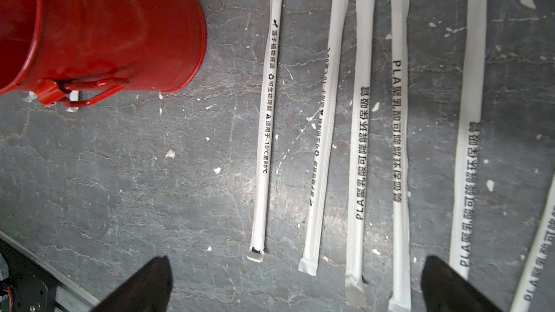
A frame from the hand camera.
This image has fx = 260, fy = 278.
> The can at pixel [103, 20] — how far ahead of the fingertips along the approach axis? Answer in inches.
3.4 in.
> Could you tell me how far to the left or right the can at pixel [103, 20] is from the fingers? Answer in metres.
0.108 m left.
